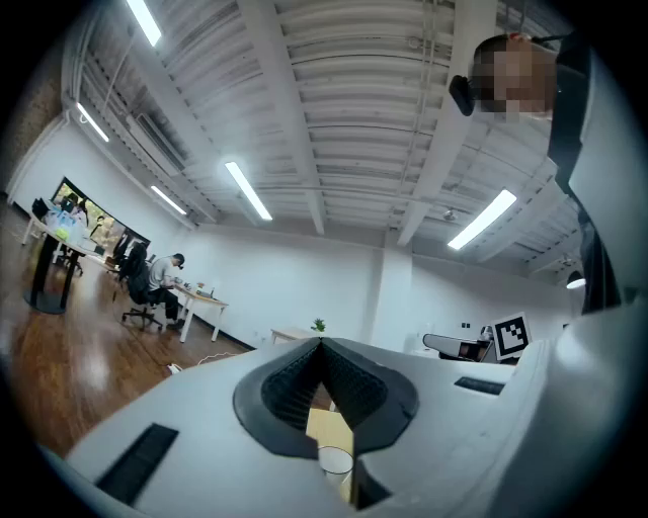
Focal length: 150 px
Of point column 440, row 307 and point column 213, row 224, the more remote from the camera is point column 213, row 224.
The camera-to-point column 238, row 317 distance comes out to 2.75 m.
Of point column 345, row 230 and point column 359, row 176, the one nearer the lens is point column 359, row 176.
